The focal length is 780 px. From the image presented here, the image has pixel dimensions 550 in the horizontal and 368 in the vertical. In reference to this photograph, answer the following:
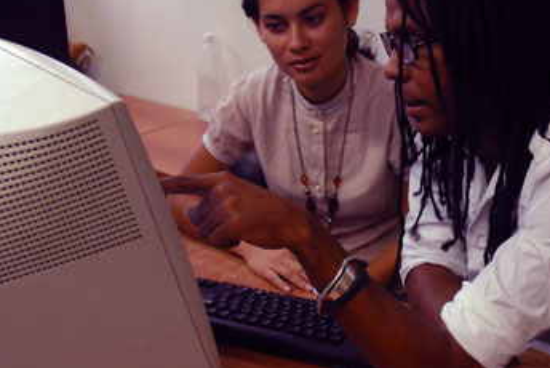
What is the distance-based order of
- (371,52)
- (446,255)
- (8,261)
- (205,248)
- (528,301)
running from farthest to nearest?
1. (371,52)
2. (205,248)
3. (446,255)
4. (528,301)
5. (8,261)

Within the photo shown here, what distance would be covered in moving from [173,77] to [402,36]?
1.65 metres

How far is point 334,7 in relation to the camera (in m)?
1.47

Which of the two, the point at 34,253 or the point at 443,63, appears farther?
the point at 443,63

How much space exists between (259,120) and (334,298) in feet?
2.55

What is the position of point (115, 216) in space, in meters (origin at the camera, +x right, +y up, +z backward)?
(-0.14, -0.03, -0.71)

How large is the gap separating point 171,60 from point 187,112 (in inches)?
7.5

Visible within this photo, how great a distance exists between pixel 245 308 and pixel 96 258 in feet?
1.24

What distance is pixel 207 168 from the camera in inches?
65.0

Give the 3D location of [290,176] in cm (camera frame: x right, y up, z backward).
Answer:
(3, 1, -161)

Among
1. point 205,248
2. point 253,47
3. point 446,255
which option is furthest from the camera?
point 253,47

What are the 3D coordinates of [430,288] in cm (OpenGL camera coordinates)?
(22, -15, -110)

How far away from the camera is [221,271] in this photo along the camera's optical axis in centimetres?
129

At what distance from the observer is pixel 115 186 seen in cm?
70

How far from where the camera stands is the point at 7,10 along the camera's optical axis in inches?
54.3

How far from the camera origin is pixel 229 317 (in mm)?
1037

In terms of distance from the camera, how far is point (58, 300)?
718 millimetres

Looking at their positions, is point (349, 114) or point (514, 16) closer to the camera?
point (514, 16)

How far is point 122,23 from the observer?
267 centimetres

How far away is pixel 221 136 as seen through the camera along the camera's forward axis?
1.63m

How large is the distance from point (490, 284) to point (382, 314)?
0.44ft

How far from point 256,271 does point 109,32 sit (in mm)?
1694

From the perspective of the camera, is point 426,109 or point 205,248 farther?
point 205,248
